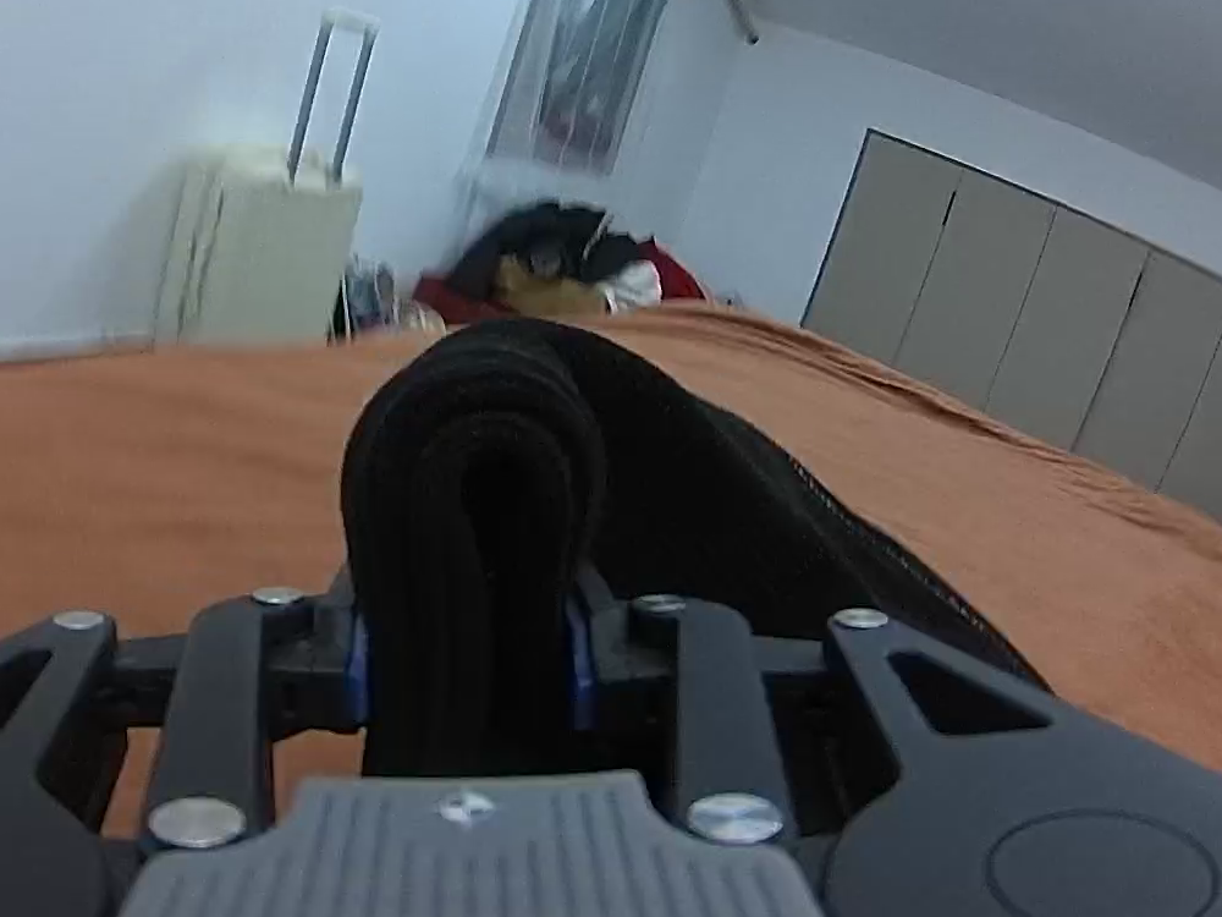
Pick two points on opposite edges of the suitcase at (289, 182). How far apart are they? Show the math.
Real size ≈ 35.5 cm
Opposite edges: (188, 161), (360, 198)
Apparent size = √((360 - 188)² + (198 - 161)²) = 176 px
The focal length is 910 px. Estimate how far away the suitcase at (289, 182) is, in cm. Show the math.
Depth = focal length · real size / apparent size = 910 · 35.5 / 176 = 183.6 cm
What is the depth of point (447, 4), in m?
2.15
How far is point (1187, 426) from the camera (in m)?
2.51
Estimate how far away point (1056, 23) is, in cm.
239.7
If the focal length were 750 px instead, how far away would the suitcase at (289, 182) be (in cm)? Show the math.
Depth = focal length · real size / apparent size = 750 · 35.5 / 176 = 151.3 cm
